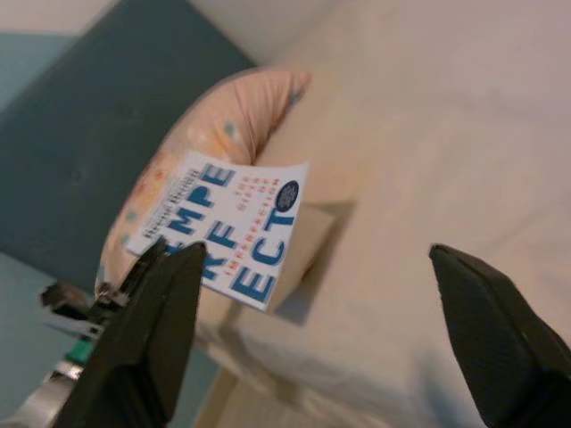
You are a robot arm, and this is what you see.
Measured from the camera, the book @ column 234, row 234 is 36.1 cm away.
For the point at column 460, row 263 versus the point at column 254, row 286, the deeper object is the point at column 254, row 286.
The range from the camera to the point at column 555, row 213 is 19.1 cm.
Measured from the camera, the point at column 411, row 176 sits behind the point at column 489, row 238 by 10.3 cm.
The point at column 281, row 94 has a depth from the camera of 79.3 cm.
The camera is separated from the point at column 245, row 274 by 33.8 cm.
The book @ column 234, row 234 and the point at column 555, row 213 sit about 26.0 cm from each other.
